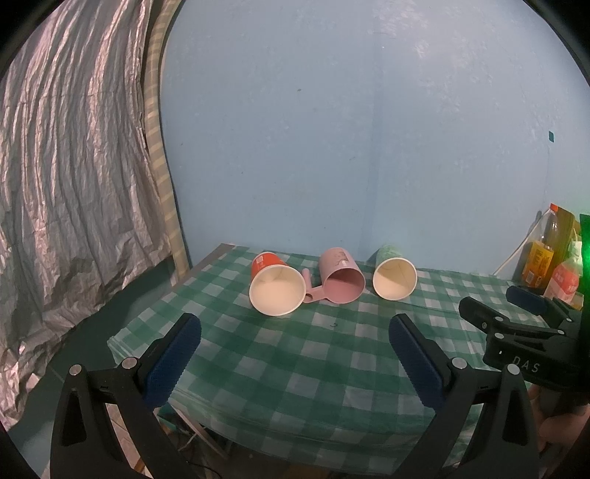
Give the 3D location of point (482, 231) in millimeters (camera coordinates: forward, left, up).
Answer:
(442, -495, 45)

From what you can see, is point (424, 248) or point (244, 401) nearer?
point (244, 401)

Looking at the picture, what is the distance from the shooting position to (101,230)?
373mm

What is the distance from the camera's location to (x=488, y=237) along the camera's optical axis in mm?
443

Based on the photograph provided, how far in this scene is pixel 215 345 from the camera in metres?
0.289

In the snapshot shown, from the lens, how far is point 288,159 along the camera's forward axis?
481 millimetres

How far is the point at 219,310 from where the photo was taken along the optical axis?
35.8 cm

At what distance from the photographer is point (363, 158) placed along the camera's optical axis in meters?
0.447

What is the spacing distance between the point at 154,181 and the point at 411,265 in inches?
24.78

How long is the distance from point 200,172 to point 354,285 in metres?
0.465

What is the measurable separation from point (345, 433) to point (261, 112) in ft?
1.931

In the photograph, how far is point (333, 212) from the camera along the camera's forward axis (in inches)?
20.09

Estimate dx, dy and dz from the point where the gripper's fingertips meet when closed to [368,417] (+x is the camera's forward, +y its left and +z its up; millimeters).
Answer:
(66, -85, -159)

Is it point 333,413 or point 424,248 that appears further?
point 424,248

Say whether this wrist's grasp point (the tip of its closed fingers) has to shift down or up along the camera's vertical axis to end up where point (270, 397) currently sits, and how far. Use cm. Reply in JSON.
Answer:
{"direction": "down", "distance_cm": 13.9}

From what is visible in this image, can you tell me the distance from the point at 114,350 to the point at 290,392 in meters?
0.271

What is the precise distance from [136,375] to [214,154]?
551mm

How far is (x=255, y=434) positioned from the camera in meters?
0.183

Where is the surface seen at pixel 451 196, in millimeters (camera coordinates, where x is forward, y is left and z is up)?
(432, -372, 123)

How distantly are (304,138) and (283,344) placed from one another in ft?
1.343

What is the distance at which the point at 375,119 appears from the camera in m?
0.405

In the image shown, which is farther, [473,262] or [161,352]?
[473,262]

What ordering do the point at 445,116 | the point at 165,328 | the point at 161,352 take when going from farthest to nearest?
the point at 445,116
the point at 165,328
the point at 161,352

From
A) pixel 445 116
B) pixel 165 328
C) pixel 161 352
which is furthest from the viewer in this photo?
pixel 445 116

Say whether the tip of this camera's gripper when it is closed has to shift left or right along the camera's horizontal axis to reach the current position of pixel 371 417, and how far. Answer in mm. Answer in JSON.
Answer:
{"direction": "right", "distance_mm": 89}

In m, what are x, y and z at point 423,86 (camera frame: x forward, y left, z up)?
(0.341, -0.286, 0.356)

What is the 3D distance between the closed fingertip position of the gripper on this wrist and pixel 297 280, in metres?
0.238
